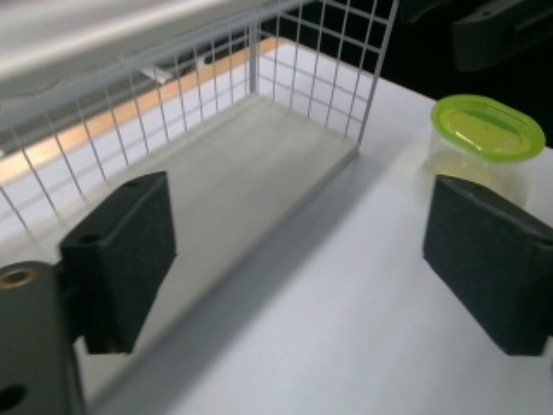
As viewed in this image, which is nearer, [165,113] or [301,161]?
[301,161]

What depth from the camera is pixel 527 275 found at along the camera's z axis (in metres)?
0.07

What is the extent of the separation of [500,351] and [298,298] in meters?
0.15

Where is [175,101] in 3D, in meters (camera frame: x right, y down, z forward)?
(-0.128, -0.134, 0.473)

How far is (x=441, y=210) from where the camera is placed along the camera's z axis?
3.80 inches

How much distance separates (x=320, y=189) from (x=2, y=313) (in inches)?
12.86

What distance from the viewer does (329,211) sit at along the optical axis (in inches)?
14.11

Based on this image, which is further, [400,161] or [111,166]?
[400,161]

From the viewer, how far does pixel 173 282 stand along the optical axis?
0.28 m

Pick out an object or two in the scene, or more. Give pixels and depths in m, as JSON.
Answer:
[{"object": "green-lidded cup", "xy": [486, 132], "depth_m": 0.357}]

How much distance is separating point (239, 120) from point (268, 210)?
0.14 m

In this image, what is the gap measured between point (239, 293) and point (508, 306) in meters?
0.23

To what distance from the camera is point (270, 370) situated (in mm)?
253

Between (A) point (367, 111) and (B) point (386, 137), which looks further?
(B) point (386, 137)

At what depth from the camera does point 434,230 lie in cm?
10.0

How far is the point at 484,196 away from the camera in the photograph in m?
0.09

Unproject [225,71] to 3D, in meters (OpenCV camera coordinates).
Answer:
(-0.071, -0.190, 0.524)

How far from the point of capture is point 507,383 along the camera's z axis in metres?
0.26
